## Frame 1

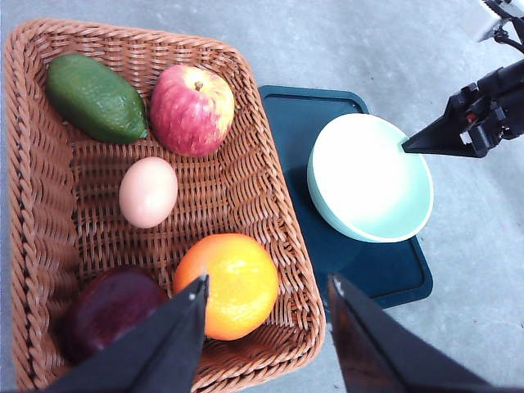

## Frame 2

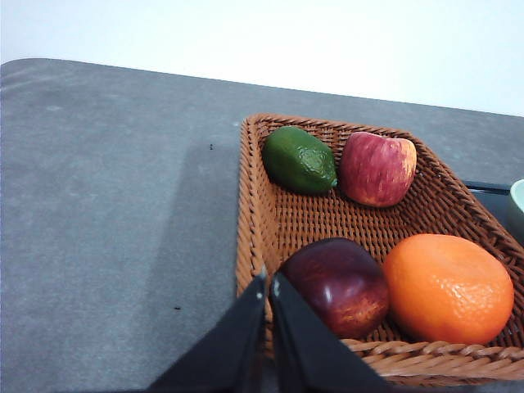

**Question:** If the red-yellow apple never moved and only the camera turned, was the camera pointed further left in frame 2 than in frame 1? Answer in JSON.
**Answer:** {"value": "yes"}

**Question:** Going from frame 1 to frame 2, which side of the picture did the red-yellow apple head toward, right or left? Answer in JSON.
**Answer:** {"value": "right"}

